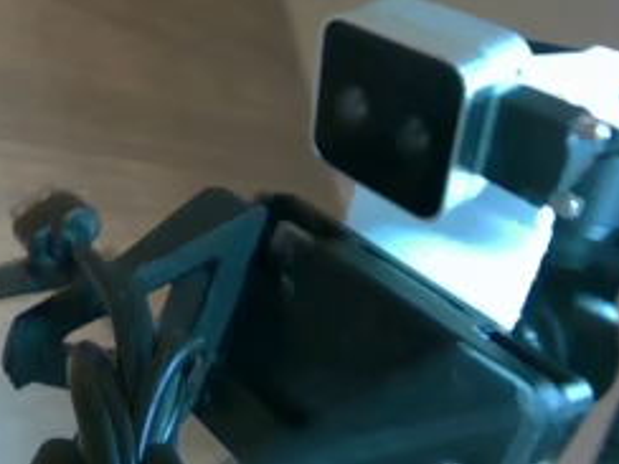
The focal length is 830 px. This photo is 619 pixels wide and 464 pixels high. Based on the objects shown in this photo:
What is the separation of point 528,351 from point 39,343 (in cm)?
10.9

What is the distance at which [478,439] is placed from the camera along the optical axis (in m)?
0.180

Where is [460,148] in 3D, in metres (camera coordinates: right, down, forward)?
(0.031, -0.018, 0.187)

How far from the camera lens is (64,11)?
581 mm

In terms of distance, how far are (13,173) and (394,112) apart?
36.3 cm

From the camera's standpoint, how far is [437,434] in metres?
0.177

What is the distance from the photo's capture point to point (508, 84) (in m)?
0.187

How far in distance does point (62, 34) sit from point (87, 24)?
0.121 feet

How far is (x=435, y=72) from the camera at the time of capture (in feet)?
0.605

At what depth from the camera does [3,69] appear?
1.665 ft

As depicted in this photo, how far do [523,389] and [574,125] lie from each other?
5.5 centimetres

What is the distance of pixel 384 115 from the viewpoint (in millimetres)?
197

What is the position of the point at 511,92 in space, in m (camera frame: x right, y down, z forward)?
(0.041, -0.030, 0.187)

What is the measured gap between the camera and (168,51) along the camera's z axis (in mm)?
695

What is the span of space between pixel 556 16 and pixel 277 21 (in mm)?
274

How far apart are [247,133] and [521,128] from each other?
2.005 feet

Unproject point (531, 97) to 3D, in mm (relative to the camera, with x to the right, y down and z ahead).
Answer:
(45, -28, 186)

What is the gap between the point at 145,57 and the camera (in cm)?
66.1
